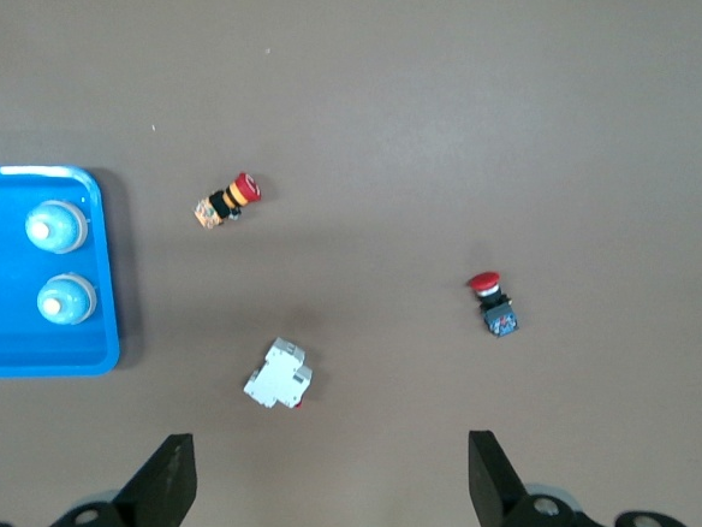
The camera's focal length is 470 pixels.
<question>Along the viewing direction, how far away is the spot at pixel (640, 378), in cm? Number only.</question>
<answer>62.0</answer>
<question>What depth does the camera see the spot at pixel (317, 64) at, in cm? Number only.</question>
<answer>55.8</answer>
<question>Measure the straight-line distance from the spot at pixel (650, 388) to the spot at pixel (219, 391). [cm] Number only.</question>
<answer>59.2</answer>
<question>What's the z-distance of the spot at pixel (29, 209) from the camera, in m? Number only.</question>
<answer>0.594</answer>
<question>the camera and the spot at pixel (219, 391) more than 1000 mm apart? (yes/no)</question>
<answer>no</answer>
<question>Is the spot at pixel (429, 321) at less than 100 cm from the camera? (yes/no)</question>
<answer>yes</answer>
